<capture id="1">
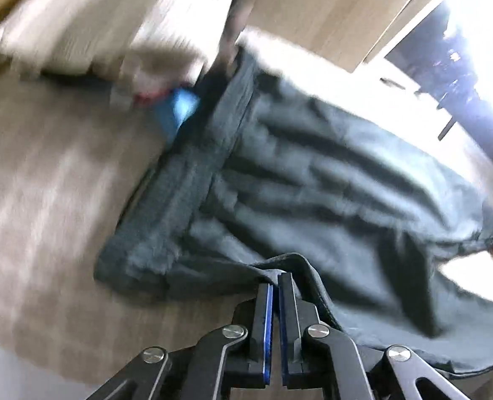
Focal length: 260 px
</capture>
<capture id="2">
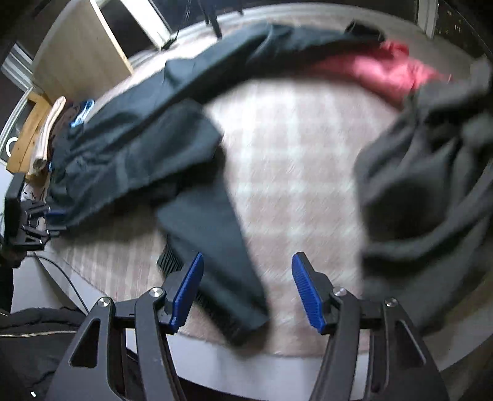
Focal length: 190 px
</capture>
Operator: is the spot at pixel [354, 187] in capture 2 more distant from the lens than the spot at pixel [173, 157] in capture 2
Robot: no
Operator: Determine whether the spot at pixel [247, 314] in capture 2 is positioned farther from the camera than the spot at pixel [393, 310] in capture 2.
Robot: yes
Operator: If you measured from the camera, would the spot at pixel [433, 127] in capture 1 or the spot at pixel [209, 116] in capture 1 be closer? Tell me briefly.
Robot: Closer: the spot at pixel [209, 116] in capture 1
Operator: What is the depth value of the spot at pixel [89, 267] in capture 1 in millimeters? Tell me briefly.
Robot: That's 159 mm.
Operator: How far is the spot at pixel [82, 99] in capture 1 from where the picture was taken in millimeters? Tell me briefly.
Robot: I'd say 204 mm.
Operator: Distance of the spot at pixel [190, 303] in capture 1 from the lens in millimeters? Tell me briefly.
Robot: 173 mm or so.
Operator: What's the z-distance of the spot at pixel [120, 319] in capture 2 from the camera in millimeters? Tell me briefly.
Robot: It's roughly 58 mm from the lens.
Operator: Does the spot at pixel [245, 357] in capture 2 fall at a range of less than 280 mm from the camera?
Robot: yes
